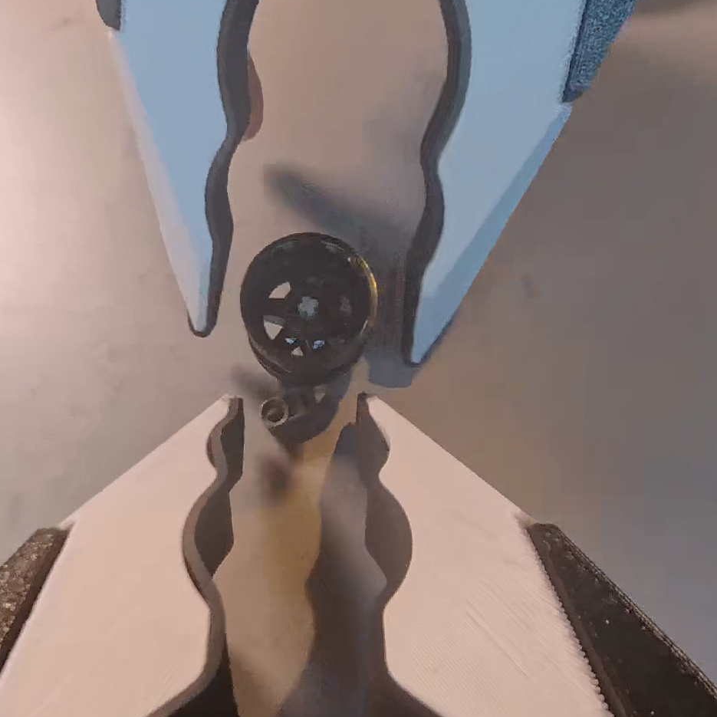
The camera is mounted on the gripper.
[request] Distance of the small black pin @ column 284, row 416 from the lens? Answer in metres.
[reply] 0.149
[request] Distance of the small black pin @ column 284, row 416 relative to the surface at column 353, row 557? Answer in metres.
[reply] 0.039
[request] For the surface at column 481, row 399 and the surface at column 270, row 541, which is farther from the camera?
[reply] surface at column 481, row 399
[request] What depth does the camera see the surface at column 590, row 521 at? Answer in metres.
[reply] 0.158
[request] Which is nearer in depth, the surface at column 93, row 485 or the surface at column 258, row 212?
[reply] surface at column 93, row 485
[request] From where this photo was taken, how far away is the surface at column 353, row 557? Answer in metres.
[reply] 0.148
